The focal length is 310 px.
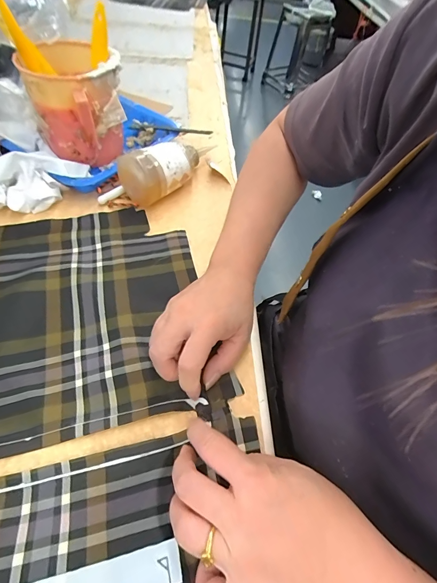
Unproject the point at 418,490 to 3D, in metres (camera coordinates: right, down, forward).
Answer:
(0.119, 0.119, 0.187)

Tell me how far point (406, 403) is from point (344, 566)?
0.095m

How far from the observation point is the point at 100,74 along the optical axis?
0.382 metres

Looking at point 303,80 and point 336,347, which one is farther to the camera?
point 303,80

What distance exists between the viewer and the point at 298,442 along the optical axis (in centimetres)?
25.0

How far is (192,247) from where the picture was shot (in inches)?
15.33

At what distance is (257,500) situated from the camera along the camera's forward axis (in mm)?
188

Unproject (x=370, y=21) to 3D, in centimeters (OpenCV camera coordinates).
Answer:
(94.2, -167.1, 193.7)

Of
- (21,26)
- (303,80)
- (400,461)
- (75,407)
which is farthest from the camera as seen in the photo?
(303,80)

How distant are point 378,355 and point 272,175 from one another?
0.219m

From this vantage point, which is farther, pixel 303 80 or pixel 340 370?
pixel 303 80

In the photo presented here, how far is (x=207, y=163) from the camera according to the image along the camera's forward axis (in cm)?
49.1

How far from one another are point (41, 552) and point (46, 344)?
6.38 inches

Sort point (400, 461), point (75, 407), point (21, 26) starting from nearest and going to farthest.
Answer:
point (400, 461)
point (75, 407)
point (21, 26)

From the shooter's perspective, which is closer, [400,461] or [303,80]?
[400,461]

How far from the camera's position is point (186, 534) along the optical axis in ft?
0.618

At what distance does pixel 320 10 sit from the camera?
1991mm

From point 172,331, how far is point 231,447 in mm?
101

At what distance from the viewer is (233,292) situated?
0.935 ft

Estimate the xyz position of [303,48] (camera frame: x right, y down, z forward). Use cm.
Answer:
(59.9, -171.7, 220.9)

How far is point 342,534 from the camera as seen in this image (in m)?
0.179

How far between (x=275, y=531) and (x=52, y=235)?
37.2 centimetres

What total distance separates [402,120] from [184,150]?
288 mm
